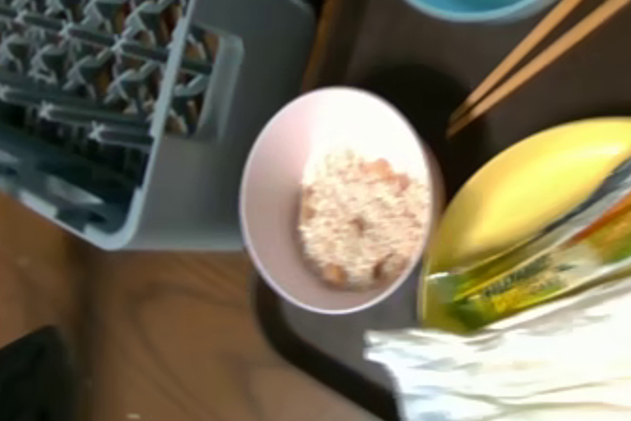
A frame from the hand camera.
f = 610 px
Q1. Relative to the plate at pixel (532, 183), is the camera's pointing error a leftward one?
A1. Yes.

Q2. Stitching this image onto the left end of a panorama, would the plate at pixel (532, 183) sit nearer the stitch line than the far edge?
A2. Yes.

